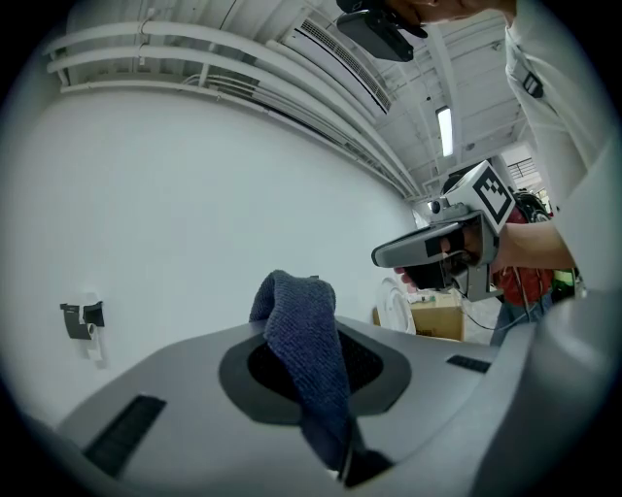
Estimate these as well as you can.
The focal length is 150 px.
Input: In this image, which is closer: the spot at pixel 363,288 or the spot at pixel 339,279?
a) the spot at pixel 363,288
b) the spot at pixel 339,279
Output: b
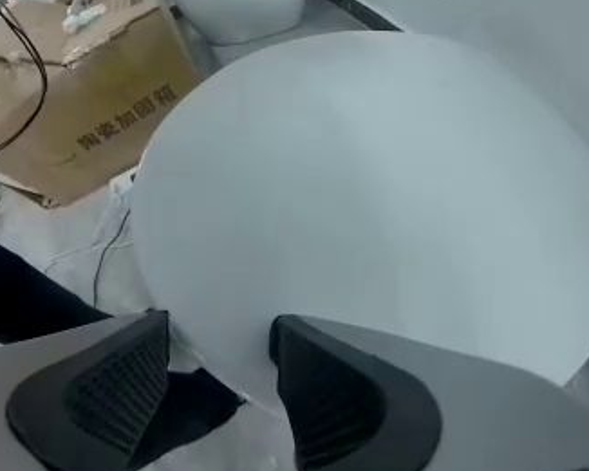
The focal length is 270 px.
Input: In this image, which is closer: the spot at pixel 210,46 or the spot at pixel 91,121?
a) the spot at pixel 210,46
b) the spot at pixel 91,121
Output: b
